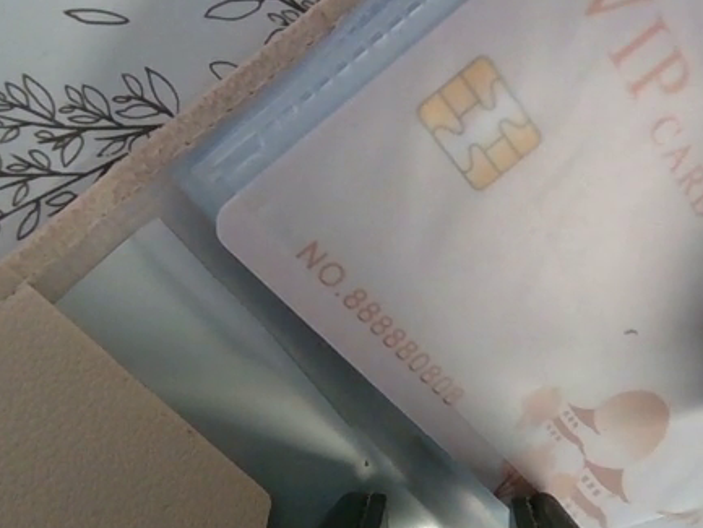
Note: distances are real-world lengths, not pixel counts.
**Question:** I want to know how far point (637, 249) is from point (159, 101).
**Answer:** 0.056 m

**Question:** Depth to point (444, 2), please.
**Answer:** 0.064 m

**Question:** distance from point (444, 2) to point (500, 249)?
**Answer:** 0.026 m

**Question:** What's the camera's distance to point (159, 101)?
**Answer:** 0.081 m

